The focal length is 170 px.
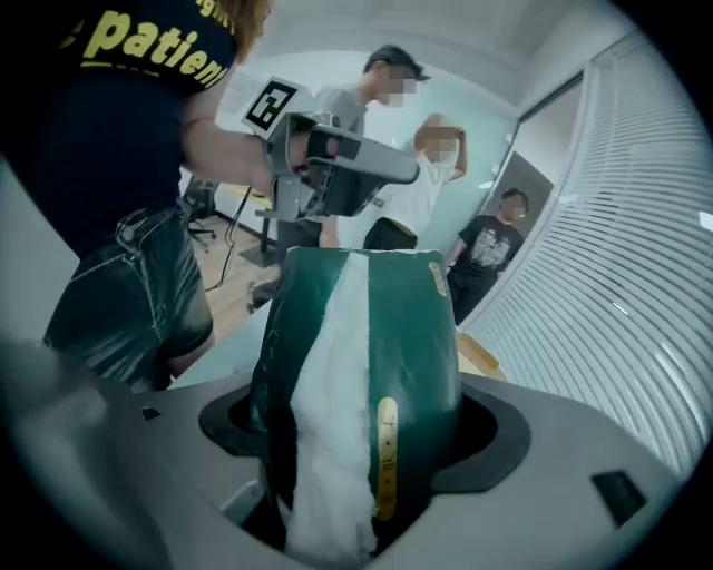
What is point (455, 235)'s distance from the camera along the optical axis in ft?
4.474

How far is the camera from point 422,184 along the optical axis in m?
0.906

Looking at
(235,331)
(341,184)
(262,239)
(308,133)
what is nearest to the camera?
(308,133)

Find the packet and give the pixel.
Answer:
(368, 345)

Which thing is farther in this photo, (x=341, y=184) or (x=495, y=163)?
(x=495, y=163)

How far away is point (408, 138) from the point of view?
1.109 meters

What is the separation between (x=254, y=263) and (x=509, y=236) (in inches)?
87.61

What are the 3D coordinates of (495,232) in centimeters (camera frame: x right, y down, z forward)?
(107.3, -40.6, 106.5)

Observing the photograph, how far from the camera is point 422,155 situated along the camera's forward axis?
84.1 cm

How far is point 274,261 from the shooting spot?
1633 millimetres

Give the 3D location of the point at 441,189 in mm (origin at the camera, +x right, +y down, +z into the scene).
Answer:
(717, -804, 1234)

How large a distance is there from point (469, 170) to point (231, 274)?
2.187 meters

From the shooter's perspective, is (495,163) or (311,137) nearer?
(311,137)

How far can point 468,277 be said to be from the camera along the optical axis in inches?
48.60

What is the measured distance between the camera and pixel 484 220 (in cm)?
113.4

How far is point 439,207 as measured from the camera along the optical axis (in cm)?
130.5

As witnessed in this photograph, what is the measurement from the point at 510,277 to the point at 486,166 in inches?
45.01

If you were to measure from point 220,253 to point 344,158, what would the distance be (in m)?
1.817
